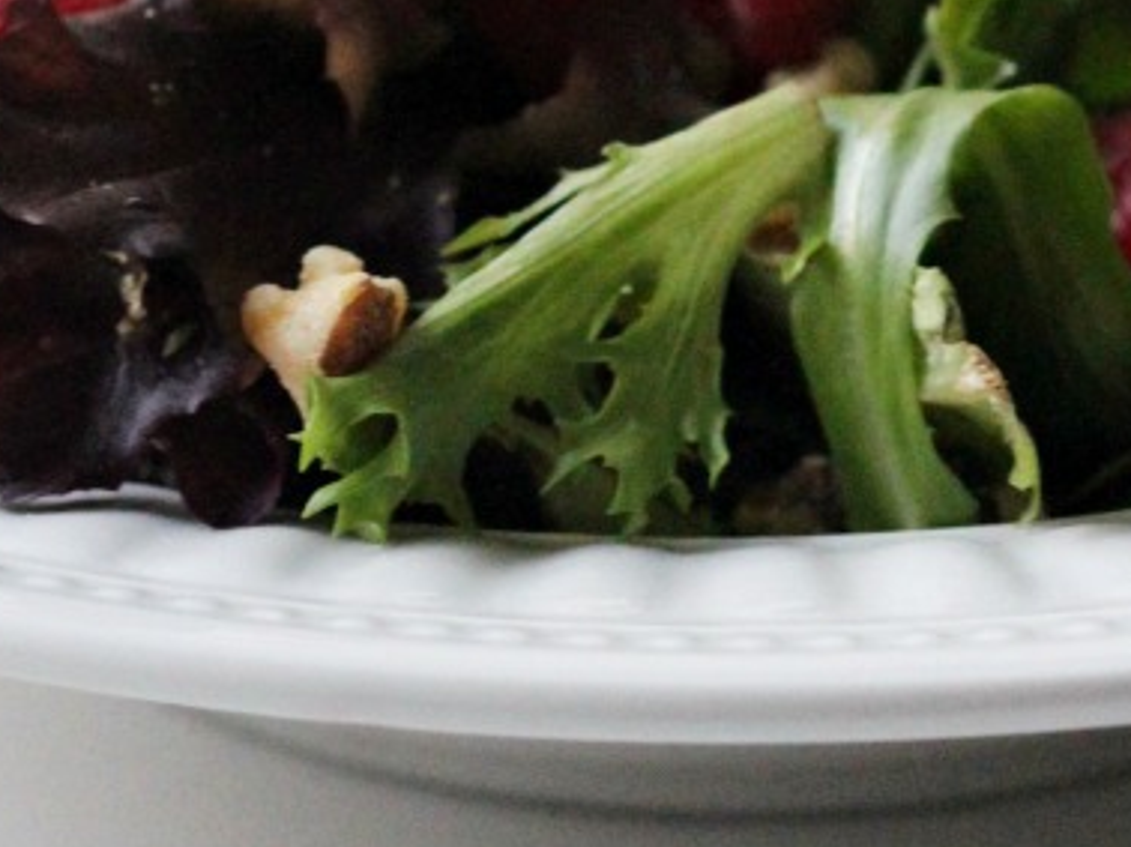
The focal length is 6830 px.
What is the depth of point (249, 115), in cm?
35.5
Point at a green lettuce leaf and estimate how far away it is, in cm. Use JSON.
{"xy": [1009, 309], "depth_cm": 34.9}
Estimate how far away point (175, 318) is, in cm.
34.2
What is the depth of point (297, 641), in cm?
31.2
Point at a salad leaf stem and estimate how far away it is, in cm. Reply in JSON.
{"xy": [575, 339], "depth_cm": 34.3}
